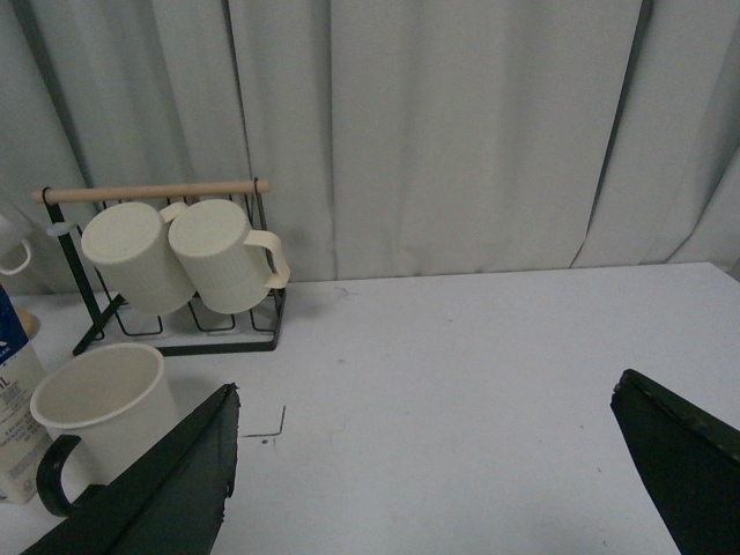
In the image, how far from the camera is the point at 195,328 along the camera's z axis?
544 mm

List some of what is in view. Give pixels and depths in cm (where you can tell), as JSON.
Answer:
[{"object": "cup", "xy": [102, 406]}, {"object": "milk", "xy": [14, 399], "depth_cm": 33.9}]

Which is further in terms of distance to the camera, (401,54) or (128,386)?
(401,54)

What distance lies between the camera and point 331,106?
0.501 meters

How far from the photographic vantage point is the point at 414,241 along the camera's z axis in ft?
2.012

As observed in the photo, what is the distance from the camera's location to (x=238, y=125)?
500 millimetres

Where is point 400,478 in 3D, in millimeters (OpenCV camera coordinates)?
(25, 160, 376)

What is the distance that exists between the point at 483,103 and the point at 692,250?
39.9 cm

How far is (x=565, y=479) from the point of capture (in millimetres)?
370

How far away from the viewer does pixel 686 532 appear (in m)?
0.081

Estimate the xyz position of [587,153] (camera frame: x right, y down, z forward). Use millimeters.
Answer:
(259, -155, 546)

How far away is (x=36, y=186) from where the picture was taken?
0.529m

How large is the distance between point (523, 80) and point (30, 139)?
0.540 m

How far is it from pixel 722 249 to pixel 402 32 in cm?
55.2

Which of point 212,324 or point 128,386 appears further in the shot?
point 212,324

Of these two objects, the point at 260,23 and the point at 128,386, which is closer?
the point at 128,386

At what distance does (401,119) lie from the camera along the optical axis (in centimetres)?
51.0

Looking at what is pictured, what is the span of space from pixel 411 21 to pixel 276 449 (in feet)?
1.405
